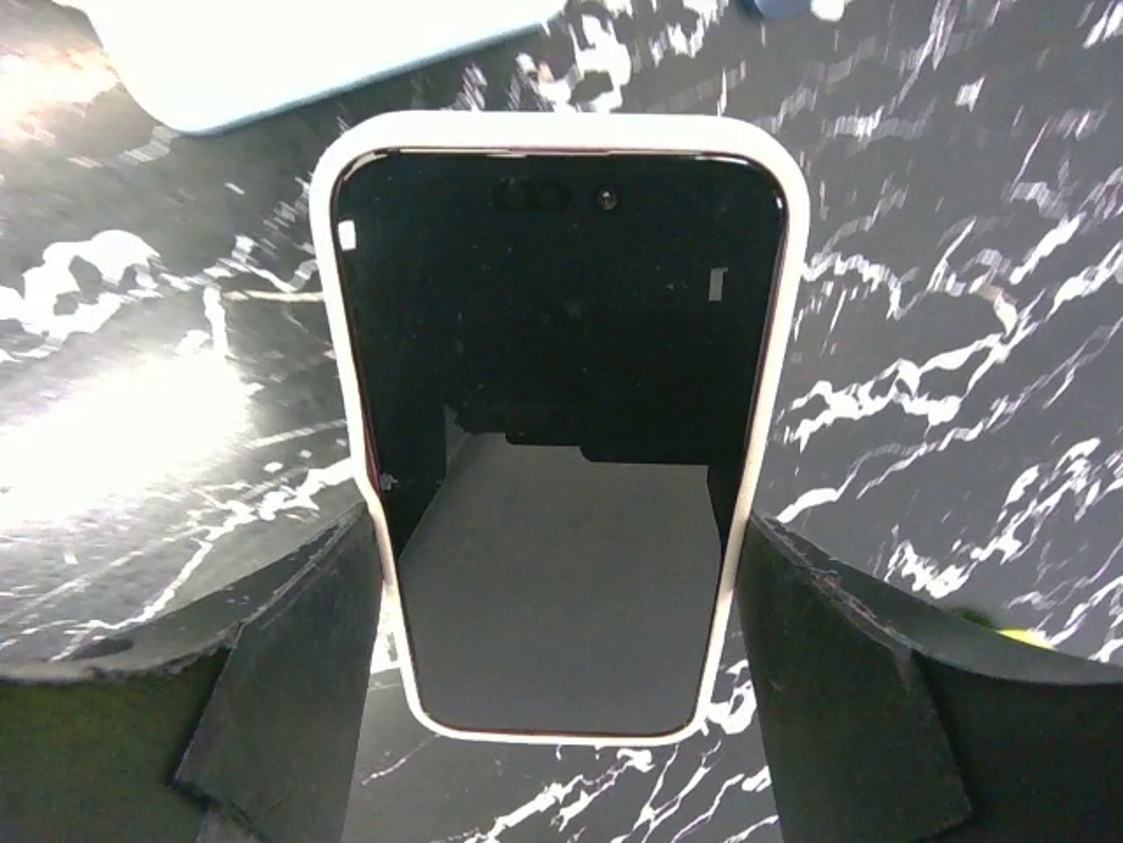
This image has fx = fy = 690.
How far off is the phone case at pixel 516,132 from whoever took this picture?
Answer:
9.6 centimeters.
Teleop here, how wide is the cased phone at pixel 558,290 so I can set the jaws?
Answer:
7.4 centimeters.
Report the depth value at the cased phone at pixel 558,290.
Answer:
10.8 centimeters.
